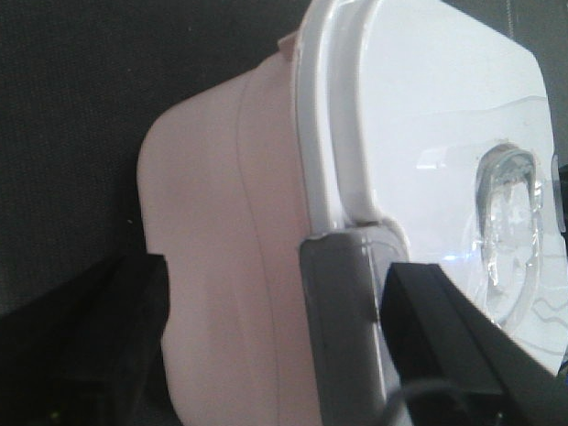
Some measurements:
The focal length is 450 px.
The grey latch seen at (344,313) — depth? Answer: about 13.0 centimetres
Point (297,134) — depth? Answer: about 13.2 centimetres
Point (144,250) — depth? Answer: about 24.3 centimetres
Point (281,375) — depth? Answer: about 17.3 centimetres
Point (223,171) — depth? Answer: about 16.4 centimetres
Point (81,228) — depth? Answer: about 22.5 centimetres
